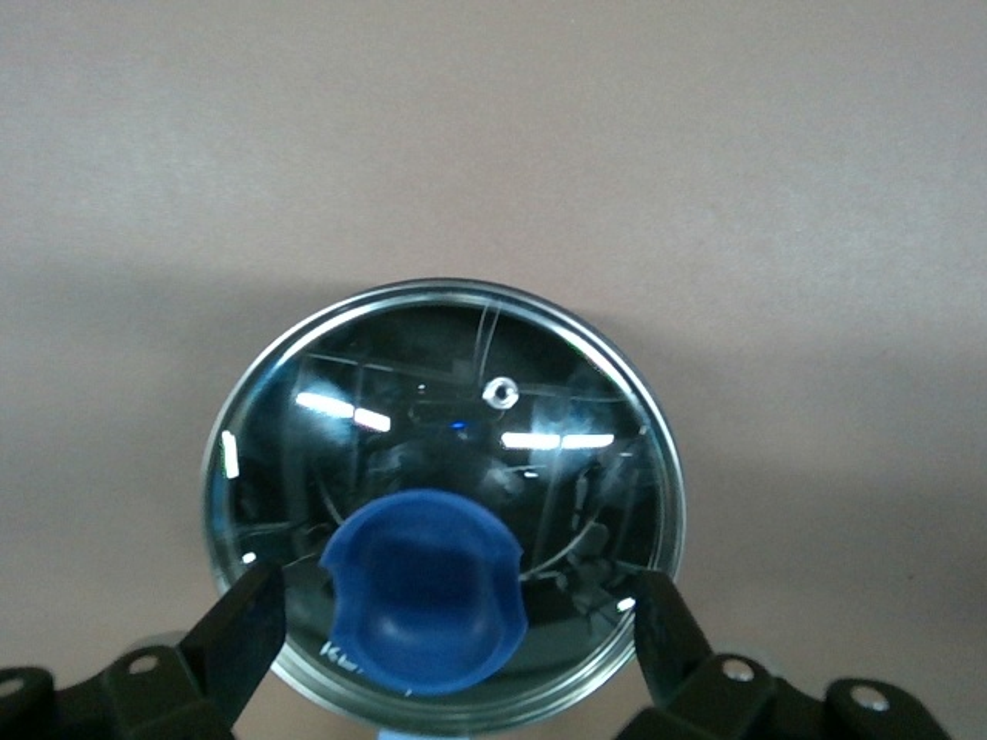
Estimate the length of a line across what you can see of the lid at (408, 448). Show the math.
Actual size ≈ 16.5 cm
Edges: (320, 312), (573, 701)
Apparent size = sqrt((573 - 320)^2 + (701 - 312)^2) = 464 px
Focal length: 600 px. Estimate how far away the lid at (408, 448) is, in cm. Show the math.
Distance from the camera = focal length * actual size / apparent size = 600 * 16.5 / 464 = 21.3 cm
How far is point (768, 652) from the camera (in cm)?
30.8
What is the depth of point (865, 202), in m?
0.271
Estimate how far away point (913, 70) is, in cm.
26.2
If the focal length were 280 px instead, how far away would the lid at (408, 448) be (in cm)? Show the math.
Distance from the camera = focal length * actual size / apparent size = 280 * 16.5 / 464 = 10.0 cm
